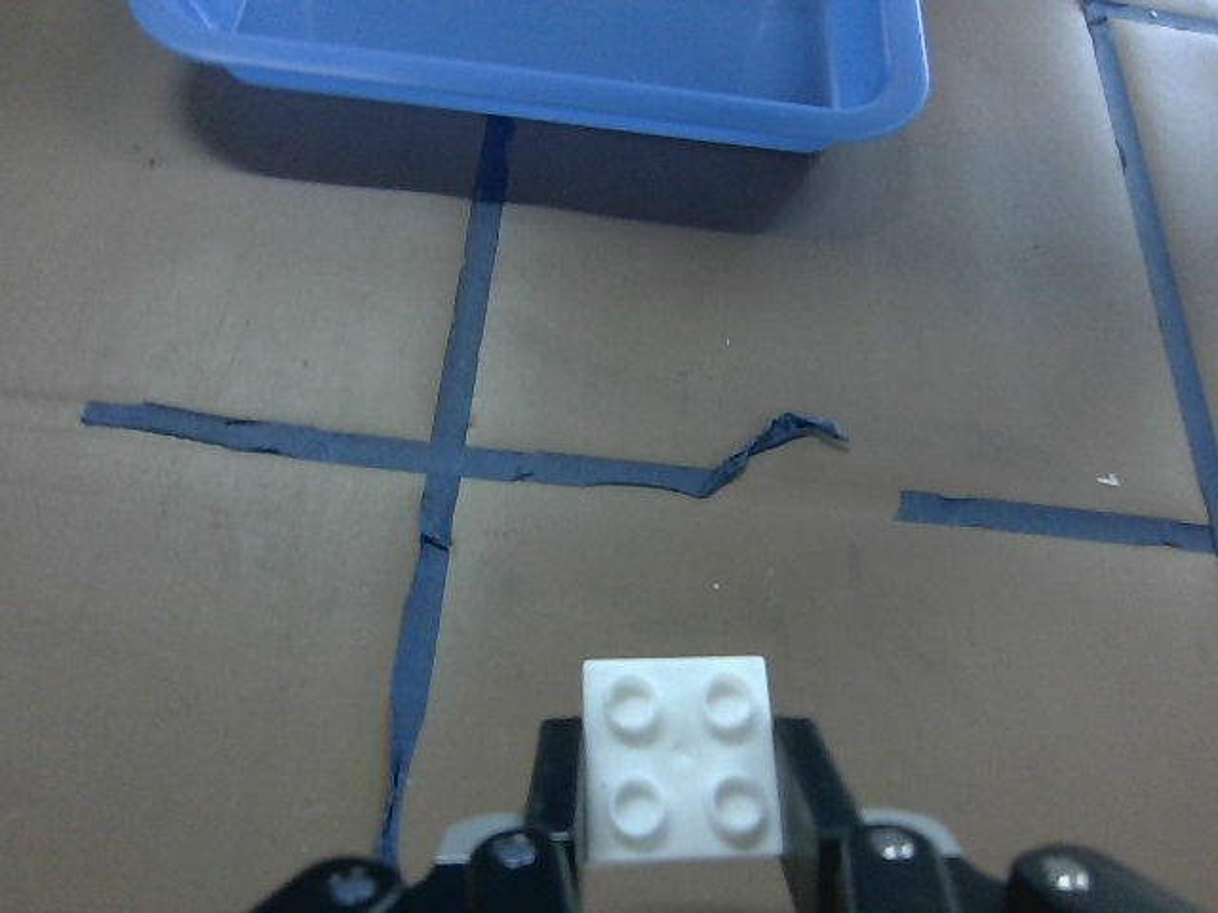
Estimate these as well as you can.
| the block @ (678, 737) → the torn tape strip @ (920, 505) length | 14.6 centimeters |
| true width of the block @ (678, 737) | 3.1 centimeters |
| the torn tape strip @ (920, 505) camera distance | 26.7 centimeters |
